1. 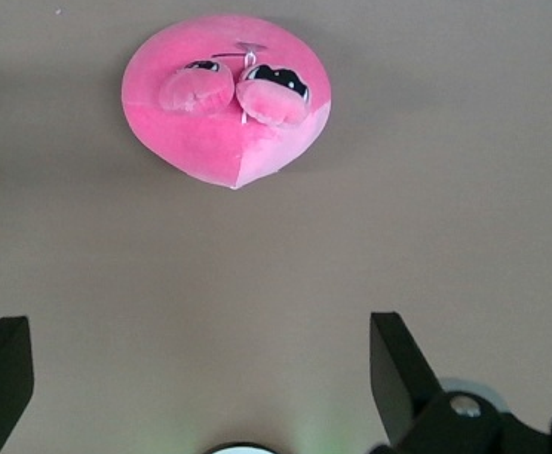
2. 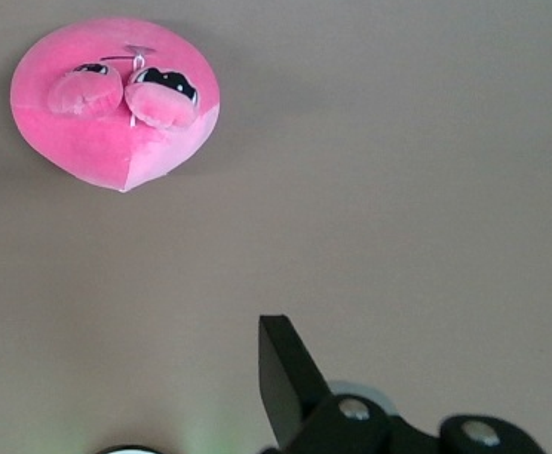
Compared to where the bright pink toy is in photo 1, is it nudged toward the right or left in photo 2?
left
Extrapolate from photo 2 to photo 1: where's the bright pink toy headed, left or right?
right
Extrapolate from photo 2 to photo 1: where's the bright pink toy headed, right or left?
right
